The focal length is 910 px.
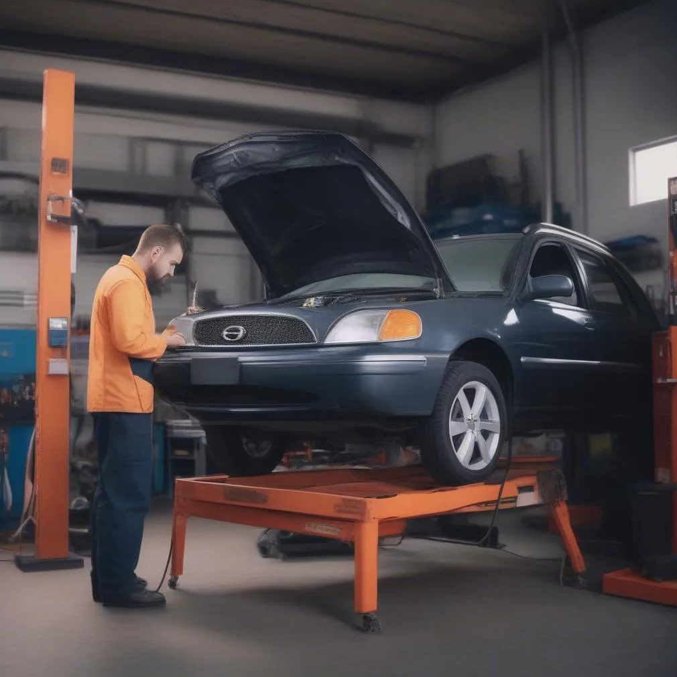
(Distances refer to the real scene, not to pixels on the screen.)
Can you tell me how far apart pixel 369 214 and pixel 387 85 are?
20.3 ft

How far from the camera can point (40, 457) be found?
15.8 feet

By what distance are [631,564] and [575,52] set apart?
5.05 meters

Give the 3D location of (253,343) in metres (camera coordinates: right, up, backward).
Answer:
(-0.35, -0.02, -3.70)

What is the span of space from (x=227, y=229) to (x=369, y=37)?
232 cm

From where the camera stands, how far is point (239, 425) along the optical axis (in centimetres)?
401

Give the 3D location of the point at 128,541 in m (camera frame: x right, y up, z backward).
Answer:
(-0.86, -0.83, -3.69)

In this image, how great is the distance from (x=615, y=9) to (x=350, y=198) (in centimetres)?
508

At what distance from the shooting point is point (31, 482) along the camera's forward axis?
5729 millimetres

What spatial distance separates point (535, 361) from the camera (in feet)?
13.7

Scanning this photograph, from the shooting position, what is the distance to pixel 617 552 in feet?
16.7

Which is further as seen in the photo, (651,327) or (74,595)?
(651,327)

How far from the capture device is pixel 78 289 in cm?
833

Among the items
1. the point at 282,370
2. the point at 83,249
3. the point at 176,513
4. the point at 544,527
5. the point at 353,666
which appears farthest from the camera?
the point at 83,249

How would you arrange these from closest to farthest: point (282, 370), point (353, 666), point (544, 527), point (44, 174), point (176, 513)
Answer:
point (353, 666) < point (282, 370) < point (176, 513) < point (44, 174) < point (544, 527)

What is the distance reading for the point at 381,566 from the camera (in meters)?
4.77

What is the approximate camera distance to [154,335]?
12.3ft

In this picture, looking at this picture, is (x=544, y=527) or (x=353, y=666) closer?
(x=353, y=666)

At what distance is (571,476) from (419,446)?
2569 millimetres

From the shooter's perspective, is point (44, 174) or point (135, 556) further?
point (44, 174)

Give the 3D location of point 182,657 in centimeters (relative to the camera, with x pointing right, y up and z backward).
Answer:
(-53, -108, -306)

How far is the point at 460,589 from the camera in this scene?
423 centimetres

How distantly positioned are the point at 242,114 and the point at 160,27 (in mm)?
1252
